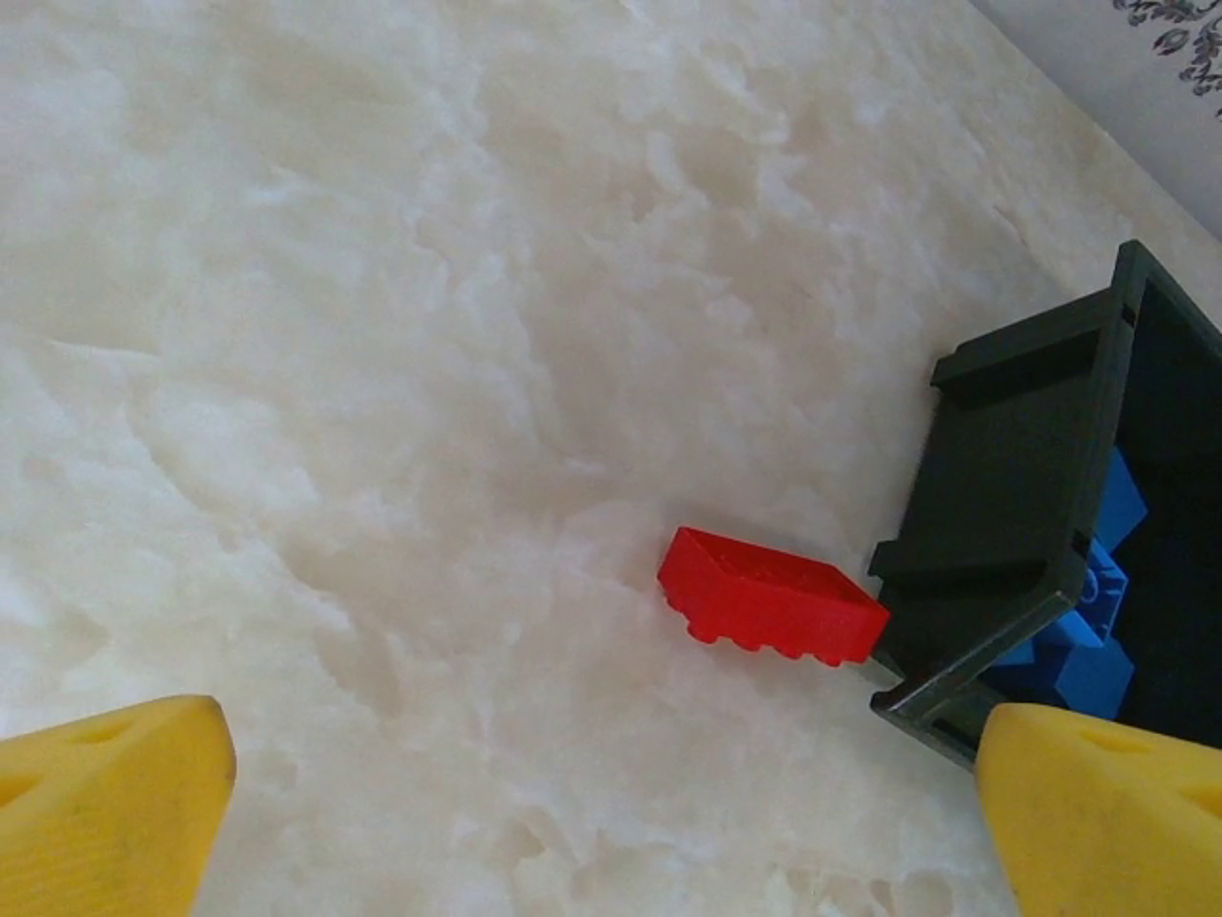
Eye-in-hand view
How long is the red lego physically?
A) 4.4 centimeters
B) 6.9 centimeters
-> B) 6.9 centimeters
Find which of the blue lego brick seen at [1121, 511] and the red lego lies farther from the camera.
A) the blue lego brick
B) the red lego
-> A) the blue lego brick
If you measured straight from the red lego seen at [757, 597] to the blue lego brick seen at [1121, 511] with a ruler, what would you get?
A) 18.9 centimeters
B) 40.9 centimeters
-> A) 18.9 centimeters
